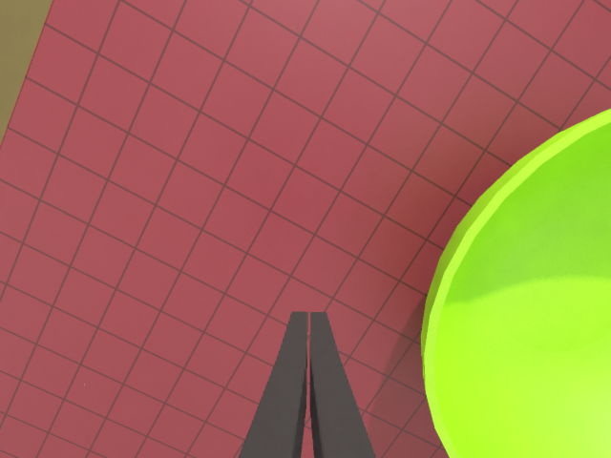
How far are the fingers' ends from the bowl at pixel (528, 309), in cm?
About 11.5 cm.
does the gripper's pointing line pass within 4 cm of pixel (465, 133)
No.
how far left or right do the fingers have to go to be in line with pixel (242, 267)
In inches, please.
Left: 1.2 in.
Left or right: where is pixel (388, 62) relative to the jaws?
Right.
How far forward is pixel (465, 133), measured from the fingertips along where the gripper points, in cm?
About 5.6 cm.
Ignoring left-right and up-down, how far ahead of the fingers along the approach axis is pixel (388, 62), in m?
About 0.055 m.
